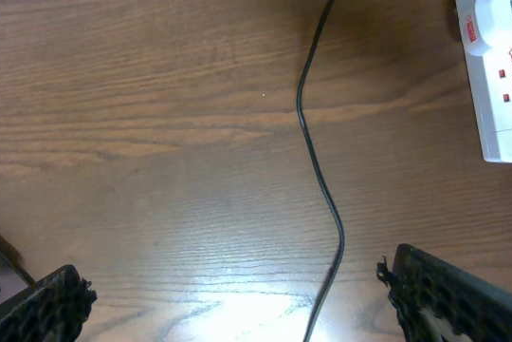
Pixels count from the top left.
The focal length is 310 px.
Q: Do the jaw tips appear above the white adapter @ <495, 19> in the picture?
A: No.
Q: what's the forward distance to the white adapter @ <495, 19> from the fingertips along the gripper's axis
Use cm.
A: About 20.8 centimeters along the axis.
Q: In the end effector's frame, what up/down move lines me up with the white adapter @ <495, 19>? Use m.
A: Go 0.079 meters up.
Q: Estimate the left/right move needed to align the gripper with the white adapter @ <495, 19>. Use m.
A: 0.219 meters right, approximately.
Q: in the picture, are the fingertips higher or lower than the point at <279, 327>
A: The fingertips are higher in the picture.
